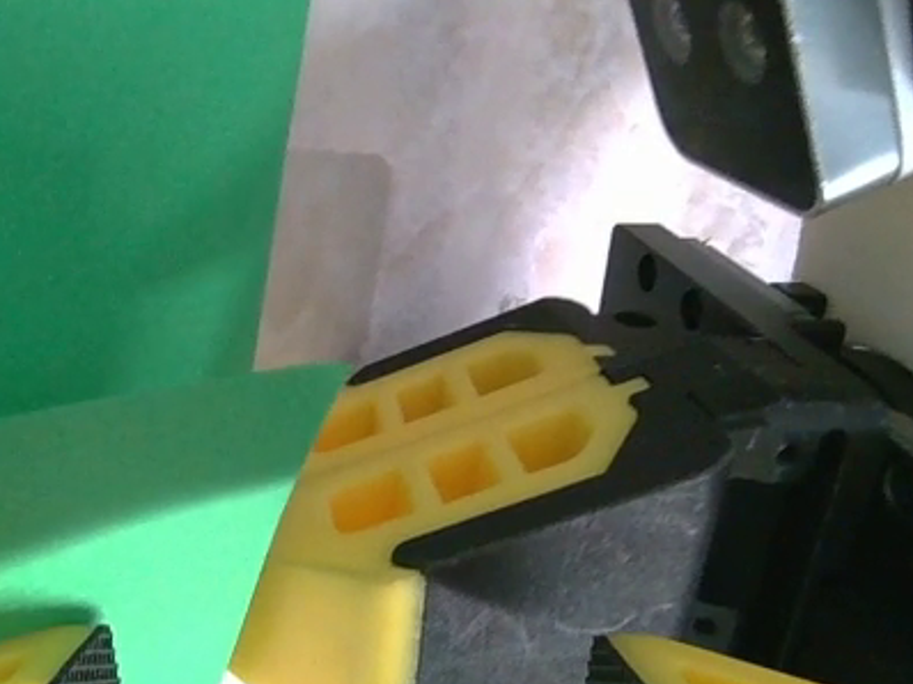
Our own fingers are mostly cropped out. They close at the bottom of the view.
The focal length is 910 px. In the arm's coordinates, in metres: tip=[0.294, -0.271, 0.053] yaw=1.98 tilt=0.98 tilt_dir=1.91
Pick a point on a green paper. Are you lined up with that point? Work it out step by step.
Green paper: at (118, 510)
Going straight down, the gripper lands at: (96, 533)
Gap right in the picture ≈ -0.010 m (as if seen from straight overhead; perspective puts the point's pixel right of the landing spot)
Gap up in the picture ≈ 0.018 m
Picture right, in the arm's axes = (cos(yaw), sin(yaw)) = (cos(1.98), sin(1.98)) = (-0.398, 0.917)
Picture up, in the arm's axes = (-sin(yaw), cos(yaw)) = (-0.917, -0.398)
Move = gap right × picture right + gap up × picture up = -0.010 × (-0.398, 0.917) + 0.018 × (-0.917, -0.398) = (-0.013, -0.016) m
Goal = tip + move = (0.294, -0.271) + (-0.013, -0.016) = (0.281, -0.287) m
Length of the move = √((-0.013)² + (-0.016)²) = 0.021 m
Lined up (within 0.02 m)? 0.021 ≥ 0.02, so no
